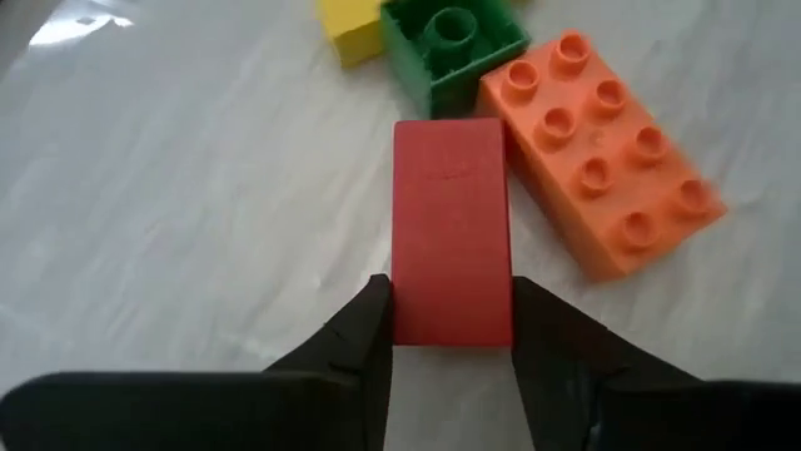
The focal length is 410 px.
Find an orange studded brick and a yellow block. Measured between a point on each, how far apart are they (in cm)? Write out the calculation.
Orange studded brick: pixel (601, 149), depth ≈ 10.2 cm
Yellow block: pixel (351, 30), depth ≈ 12.3 cm
Difference across the image ≈ 7.8 cm
Depth difference = 12.3 - 10.2 = 2.1 cm
Straight-line distance = √(difference across the image² + depth difference²) = √(7.8² + 2.1²) = 8.1 cm
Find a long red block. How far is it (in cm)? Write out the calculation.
Pixel: (452, 214)
Edge pixels: (451, 120), (451, 345)
Span in the image = 345 - 120 = 225 px
Actual span ≈ 5.9 cm
Distance = focal length · actual span / span in the image = 410 · 5.9 / 225 = 10.8 cm
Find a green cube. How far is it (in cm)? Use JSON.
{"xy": [452, 50], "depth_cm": 11.3}
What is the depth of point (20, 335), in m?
0.122
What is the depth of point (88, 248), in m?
0.127
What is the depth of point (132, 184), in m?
0.132
